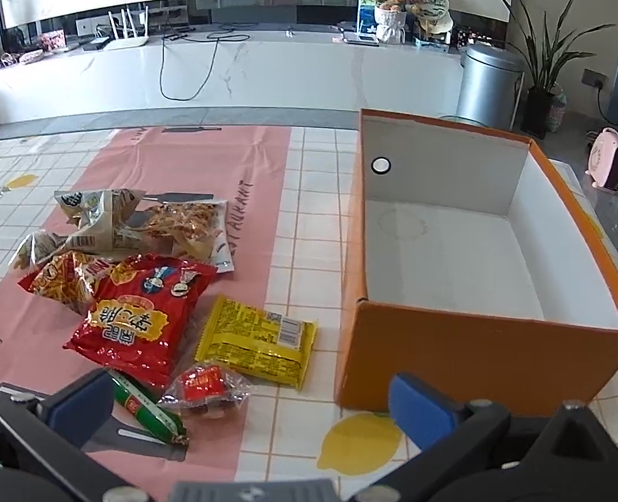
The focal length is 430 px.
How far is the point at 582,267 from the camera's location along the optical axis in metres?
0.324

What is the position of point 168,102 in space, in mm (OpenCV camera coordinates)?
(-605, -667, 1745)

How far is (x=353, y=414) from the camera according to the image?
30.1 cm

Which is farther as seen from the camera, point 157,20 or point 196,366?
point 157,20

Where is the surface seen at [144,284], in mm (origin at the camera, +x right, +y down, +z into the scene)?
(-133, 27, 330)

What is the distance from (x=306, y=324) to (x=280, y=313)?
0.030 m

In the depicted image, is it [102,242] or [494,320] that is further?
[102,242]

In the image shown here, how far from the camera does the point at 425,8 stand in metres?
1.639

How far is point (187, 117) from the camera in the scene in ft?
5.574

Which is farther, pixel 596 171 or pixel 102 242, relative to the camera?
pixel 596 171

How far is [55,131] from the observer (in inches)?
63.89

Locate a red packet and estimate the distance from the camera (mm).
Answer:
[138,322], 301 mm

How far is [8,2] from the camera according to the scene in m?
1.537

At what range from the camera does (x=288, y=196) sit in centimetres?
51.7

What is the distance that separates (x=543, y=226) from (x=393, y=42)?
1573 mm

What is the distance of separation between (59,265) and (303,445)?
0.253 meters

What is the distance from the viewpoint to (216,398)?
26.2 cm

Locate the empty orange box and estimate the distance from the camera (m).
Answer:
(477, 351), 0.248 m

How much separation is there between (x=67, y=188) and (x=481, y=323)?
53.5 centimetres
